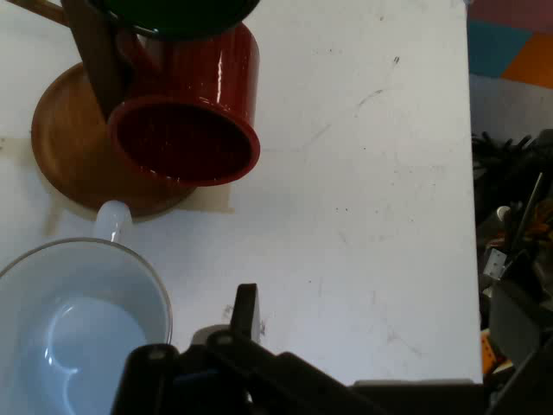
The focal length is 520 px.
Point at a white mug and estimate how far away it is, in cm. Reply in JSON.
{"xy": [83, 300], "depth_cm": 37.9}
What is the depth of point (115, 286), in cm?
36.4
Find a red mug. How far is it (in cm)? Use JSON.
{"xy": [181, 125], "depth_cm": 39.1}
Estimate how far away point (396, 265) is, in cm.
41.3
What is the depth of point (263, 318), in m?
0.391
